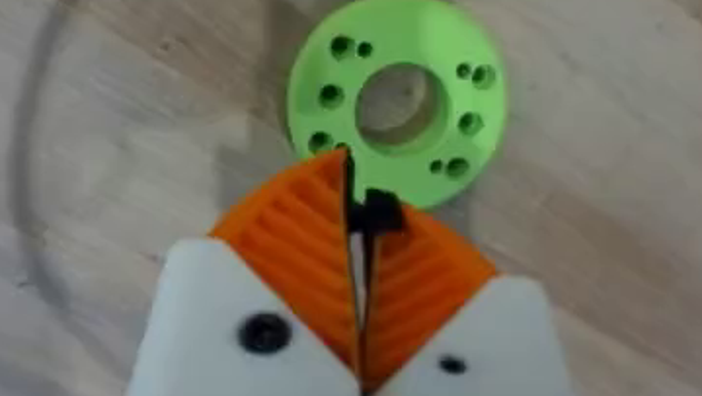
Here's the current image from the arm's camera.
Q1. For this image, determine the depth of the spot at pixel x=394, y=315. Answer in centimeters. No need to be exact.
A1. Estimated at 16 centimeters.

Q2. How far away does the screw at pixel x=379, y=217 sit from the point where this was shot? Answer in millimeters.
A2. 183 millimeters, roughly.

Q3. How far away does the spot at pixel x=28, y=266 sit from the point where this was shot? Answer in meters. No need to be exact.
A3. Roughly 0.30 meters.

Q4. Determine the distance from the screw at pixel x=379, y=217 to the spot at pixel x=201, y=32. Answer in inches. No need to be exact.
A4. roughly 5 inches

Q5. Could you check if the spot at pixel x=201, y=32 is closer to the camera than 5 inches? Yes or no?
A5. no

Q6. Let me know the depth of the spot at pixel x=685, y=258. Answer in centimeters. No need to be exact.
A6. Somewhere near 34 centimeters.

